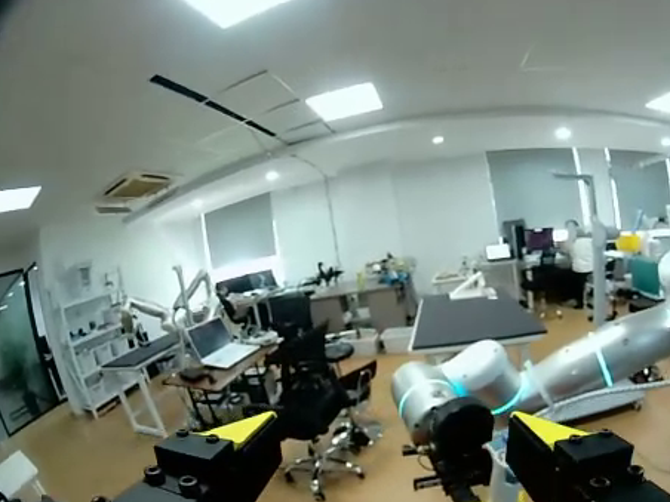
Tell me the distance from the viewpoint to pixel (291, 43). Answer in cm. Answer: The estimated depth of pixel (291, 43) from the camera is 166.0 cm.
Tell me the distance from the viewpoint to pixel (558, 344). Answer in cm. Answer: The estimated depth of pixel (558, 344) from the camera is 246.4 cm.
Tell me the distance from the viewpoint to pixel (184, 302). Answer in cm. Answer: The estimated depth of pixel (184, 302) from the camera is 271.4 cm.
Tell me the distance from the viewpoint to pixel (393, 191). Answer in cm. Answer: The estimated depth of pixel (393, 191) from the camera is 486.9 cm.
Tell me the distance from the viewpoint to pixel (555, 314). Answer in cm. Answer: The estimated depth of pixel (555, 314) from the camera is 328.6 cm.
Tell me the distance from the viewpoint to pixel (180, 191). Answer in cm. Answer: The estimated depth of pixel (180, 191) from the camera is 401.4 cm.
